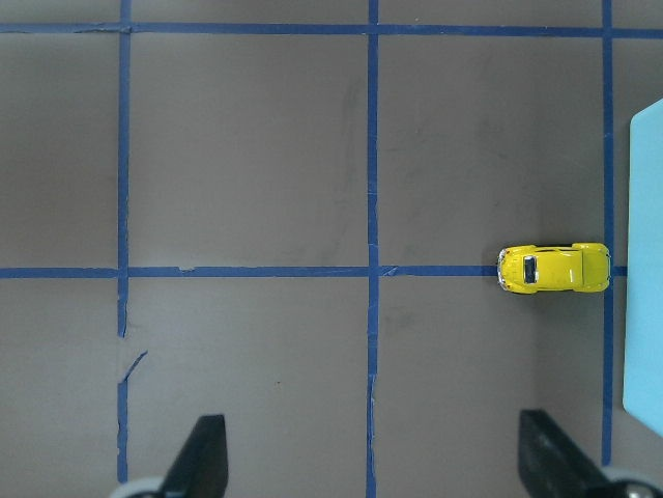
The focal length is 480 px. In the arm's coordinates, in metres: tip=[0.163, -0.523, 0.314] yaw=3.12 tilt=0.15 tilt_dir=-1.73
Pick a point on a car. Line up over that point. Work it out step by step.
Car: pixel (576, 267)
Where the gripper would land: (341, 325)
Error right in the image ≈ 0.218 m
Error up in the image ≈ 0.053 m
Image right, in the arm's axes = (cos(yaw), sin(yaw)) = (cos(3.12), sin(3.12)) = (-1.000, 0.022)
Image up, in the arm's axes = (-sin(yaw), cos(yaw)) = (-0.022, -1.000)
Move = error right × image right + error up × image up = 0.218 × (-1.000, 0.022) + 0.053 × (-0.022, -1.000) = (-0.219, -0.048) m
Goal = tip + move = (0.163, -0.523) + (-0.219, -0.048) = (-0.056, -0.571) m
Distance to move = √((-0.219)² + (-0.048)²) = 0.224 m
Lined up to begin with (within 0.02 m)? 0.224 ≥ 0.02, so no
